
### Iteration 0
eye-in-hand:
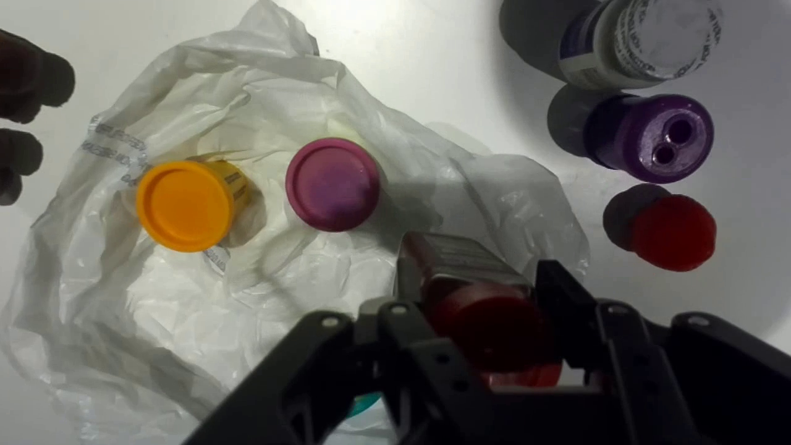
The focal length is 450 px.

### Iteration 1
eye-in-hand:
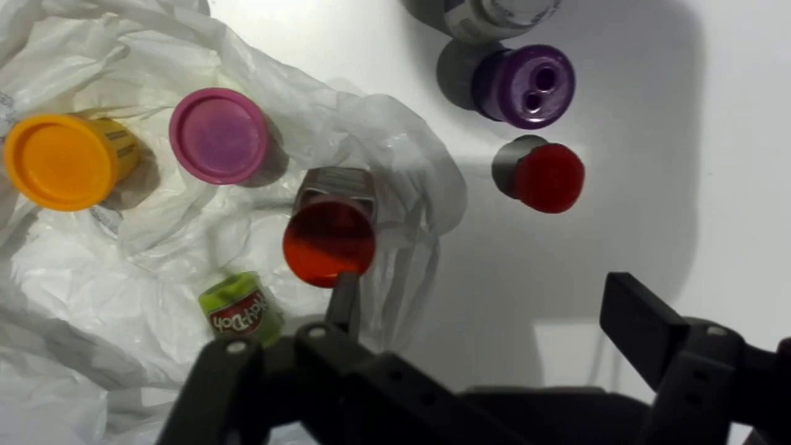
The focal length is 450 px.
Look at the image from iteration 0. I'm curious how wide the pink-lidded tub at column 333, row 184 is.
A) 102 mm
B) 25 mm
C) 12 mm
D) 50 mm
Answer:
D
